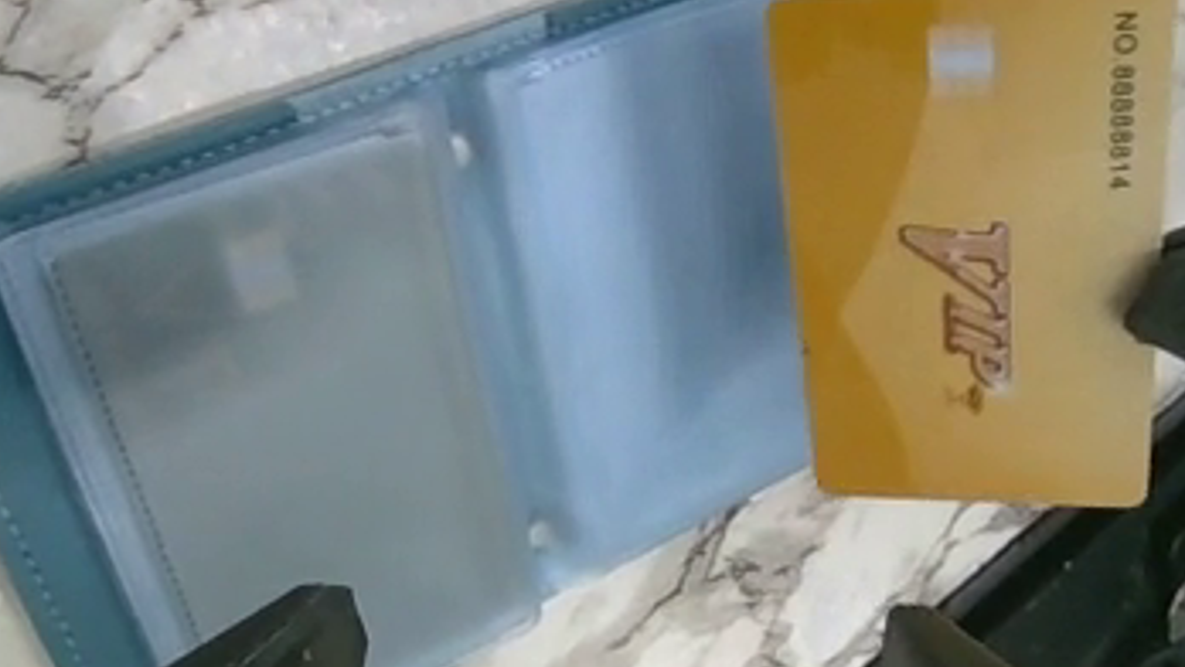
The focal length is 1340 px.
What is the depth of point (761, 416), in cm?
25.5
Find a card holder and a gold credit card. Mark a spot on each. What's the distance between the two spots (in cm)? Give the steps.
Card holder: at (423, 331), depth ≈ 20.3 cm
Gold credit card: at (975, 131), depth ≈ 18.5 cm
Difference in the image plane ≈ 8.4 cm
Depth difference = 20.3 - 18.5 = 1.8 cm
Straight-line distance = sqrt(difference in the image plane^2 + depth difference^2) = sqrt(8.4^2 + 1.8^2) = 8.6 cm
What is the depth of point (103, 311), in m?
0.17
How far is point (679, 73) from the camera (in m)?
0.21
